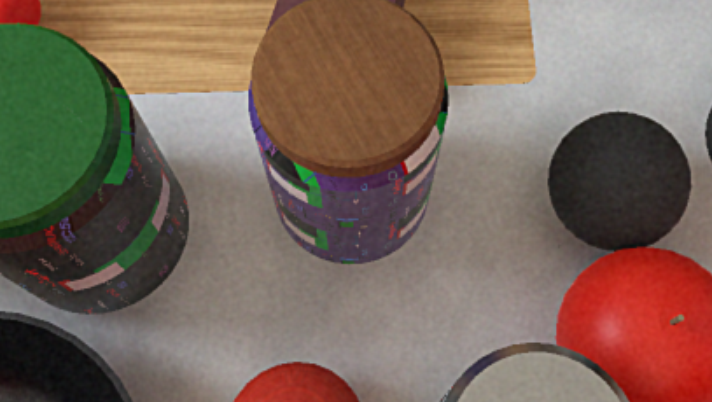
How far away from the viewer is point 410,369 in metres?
0.44

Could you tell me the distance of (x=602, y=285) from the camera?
38.6 cm

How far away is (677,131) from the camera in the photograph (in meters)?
0.47

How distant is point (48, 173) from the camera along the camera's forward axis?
1.052 feet

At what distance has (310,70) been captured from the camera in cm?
33.3

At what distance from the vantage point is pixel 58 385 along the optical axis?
422mm

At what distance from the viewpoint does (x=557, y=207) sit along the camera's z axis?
0.43 meters

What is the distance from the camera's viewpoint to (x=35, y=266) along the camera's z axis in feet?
1.16
